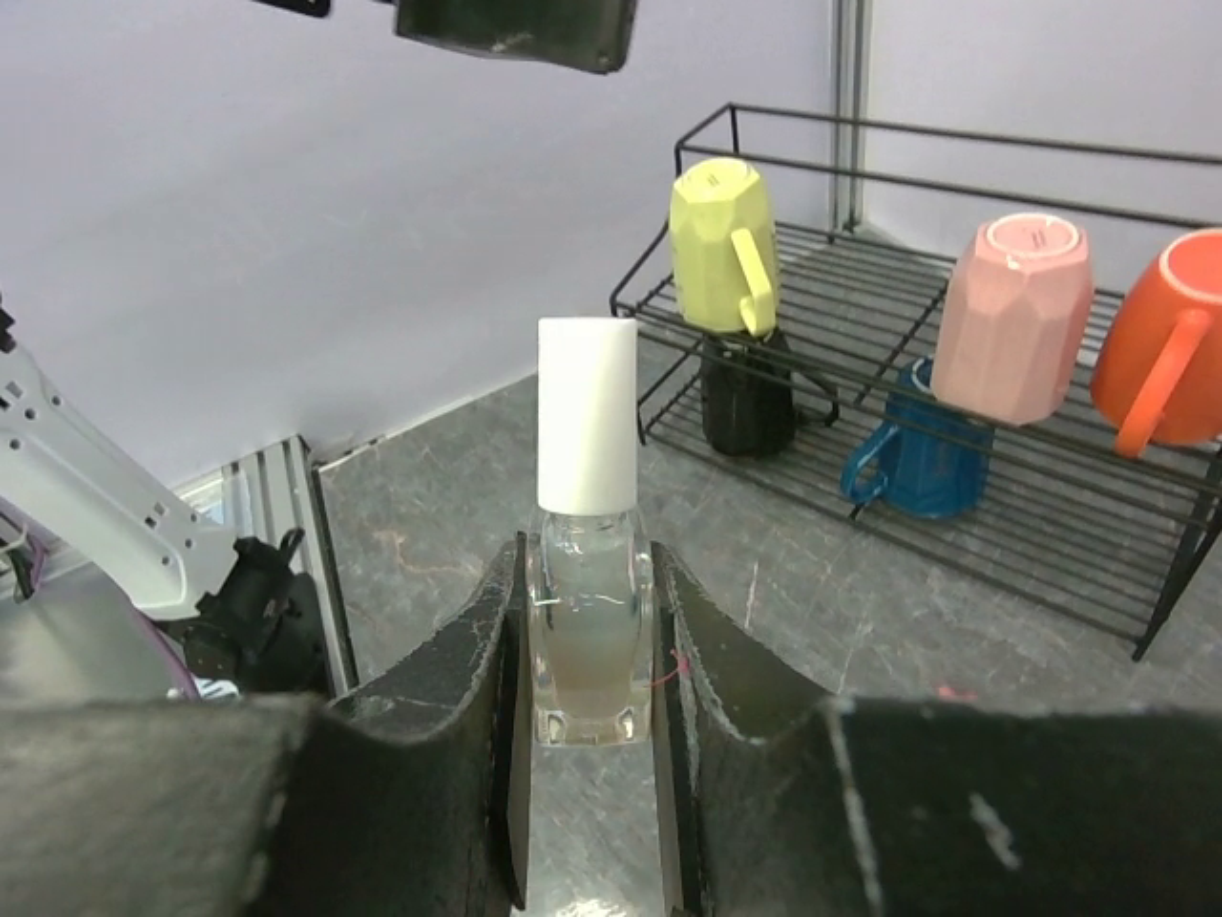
Of the pair the orange mug at column 1156, row 383 and the blue mug at column 930, row 476, the one farther out is the blue mug.
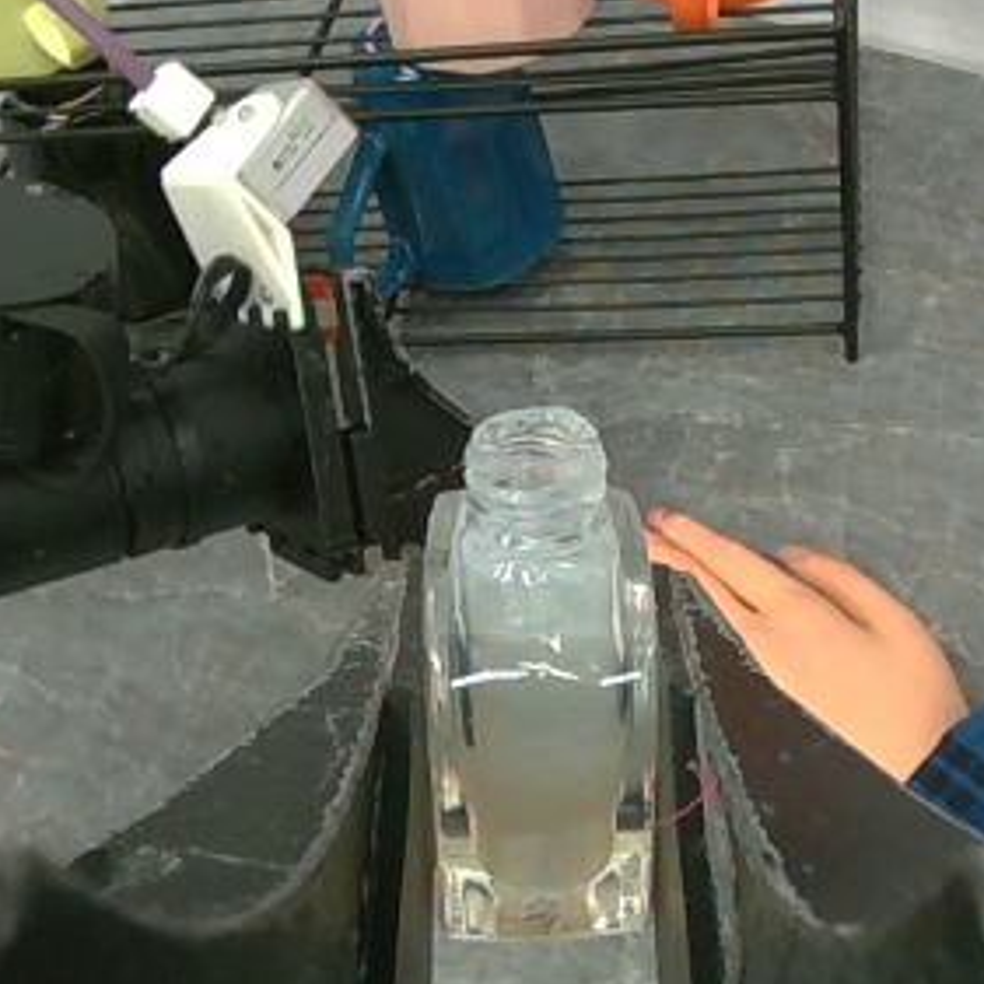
Of the pair the bottle at column 534, row 565 and the blue cup, the one farther out is the blue cup.
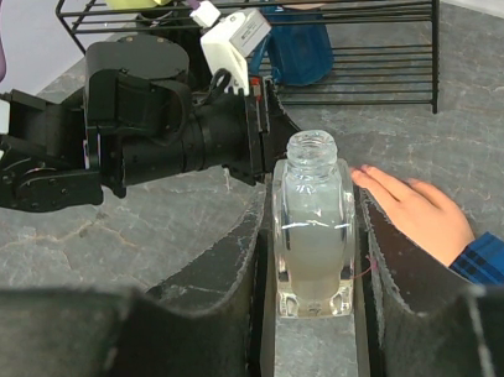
Of the pair the blue plaid sleeve and the blue cup, the one farther out is the blue cup.
